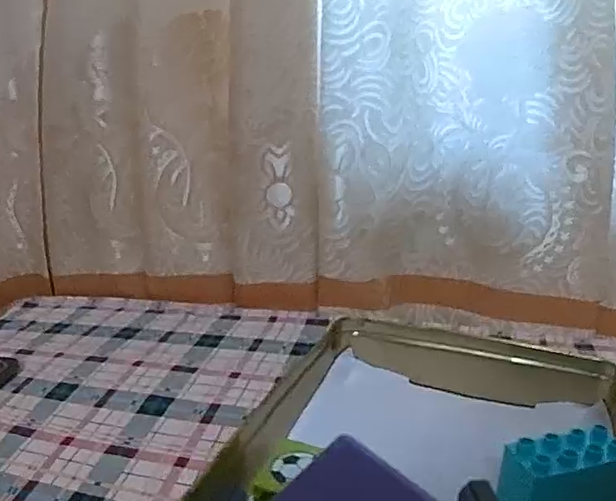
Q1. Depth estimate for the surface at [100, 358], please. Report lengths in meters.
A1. 0.399 m

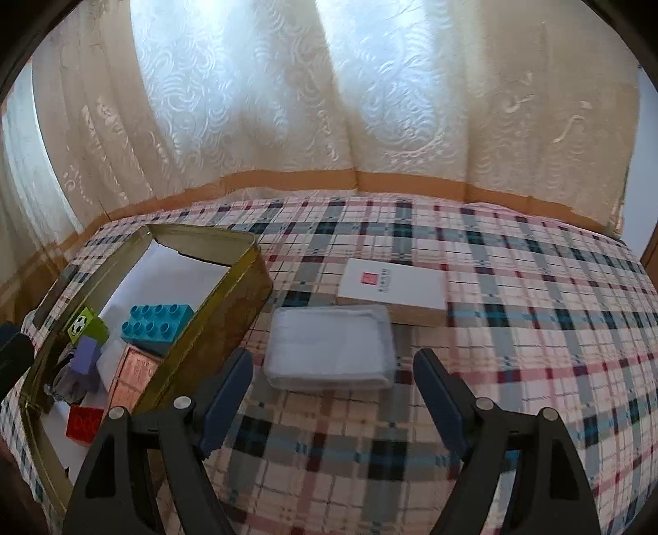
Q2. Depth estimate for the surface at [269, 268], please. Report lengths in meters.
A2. 0.241 m

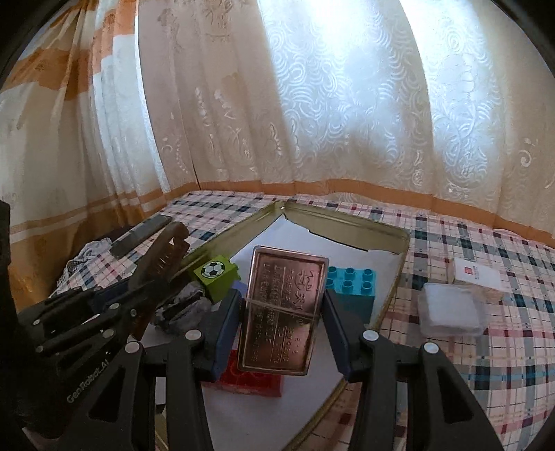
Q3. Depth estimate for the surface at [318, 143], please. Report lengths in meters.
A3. 0.374 m

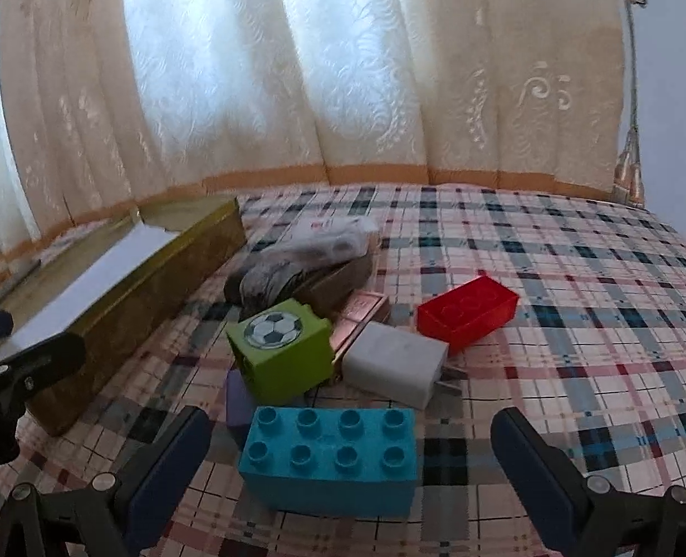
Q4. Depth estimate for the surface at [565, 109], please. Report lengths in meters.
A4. 0.360 m

